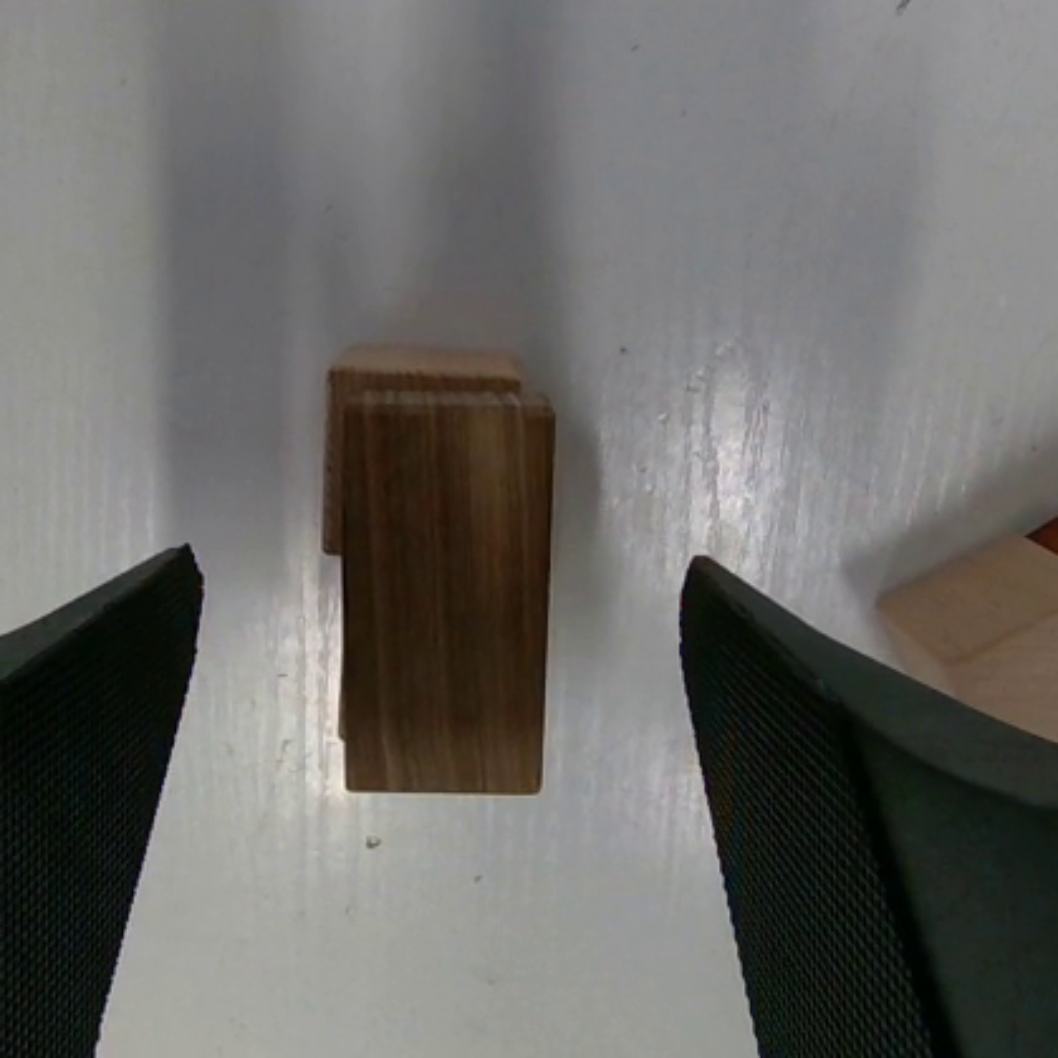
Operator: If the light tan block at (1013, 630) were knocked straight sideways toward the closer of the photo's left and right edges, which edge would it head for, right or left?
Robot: right
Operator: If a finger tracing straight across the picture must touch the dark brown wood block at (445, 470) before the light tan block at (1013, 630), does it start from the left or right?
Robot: left
